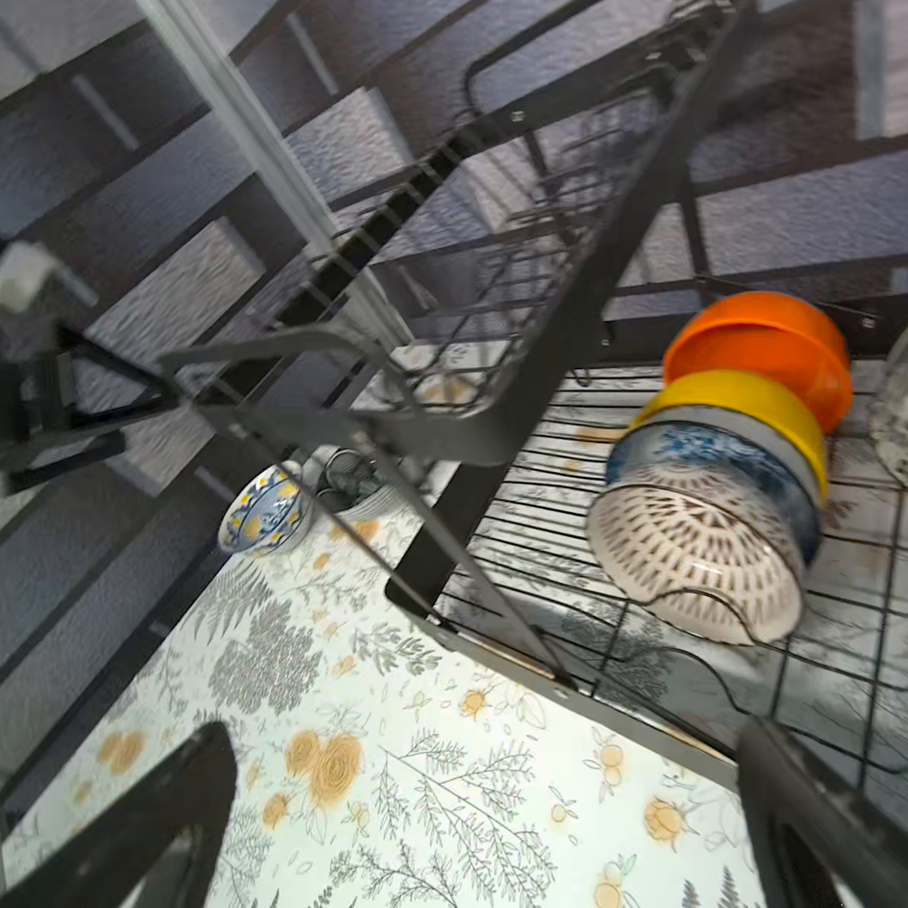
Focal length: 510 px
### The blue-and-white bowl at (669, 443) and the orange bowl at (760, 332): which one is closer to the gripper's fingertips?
the blue-and-white bowl

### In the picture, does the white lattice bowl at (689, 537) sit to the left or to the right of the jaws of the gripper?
right

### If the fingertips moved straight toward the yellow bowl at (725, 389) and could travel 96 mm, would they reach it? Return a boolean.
false

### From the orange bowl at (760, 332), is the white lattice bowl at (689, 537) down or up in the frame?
down

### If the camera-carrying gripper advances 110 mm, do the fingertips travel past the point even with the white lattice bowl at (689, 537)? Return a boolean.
false

